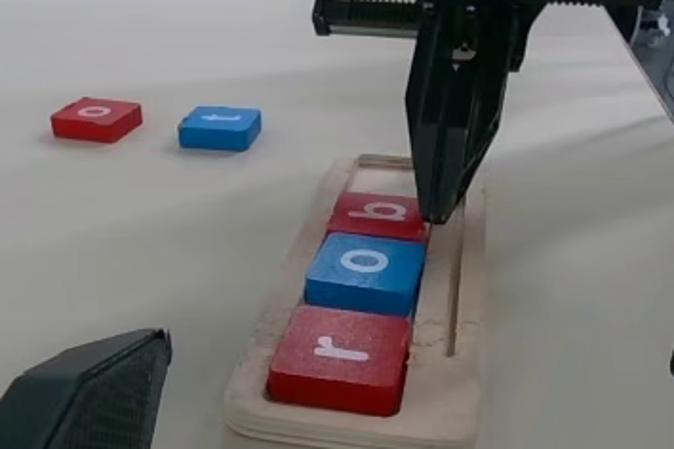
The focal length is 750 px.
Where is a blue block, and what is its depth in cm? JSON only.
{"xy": [360, 273], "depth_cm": 20.6}
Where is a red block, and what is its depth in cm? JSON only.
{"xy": [339, 358], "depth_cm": 17.3}
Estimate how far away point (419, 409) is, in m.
0.17
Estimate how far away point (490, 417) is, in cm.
17.6
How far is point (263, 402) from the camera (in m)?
0.17
